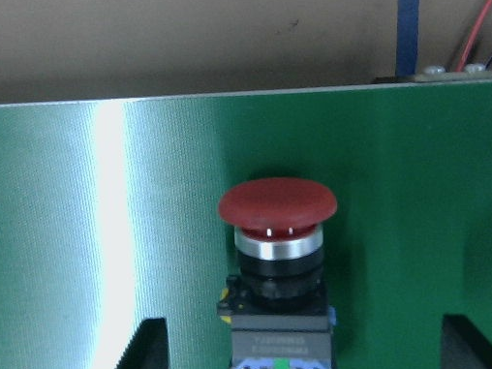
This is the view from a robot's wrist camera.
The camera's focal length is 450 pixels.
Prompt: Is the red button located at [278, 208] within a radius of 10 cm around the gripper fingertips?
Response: Yes

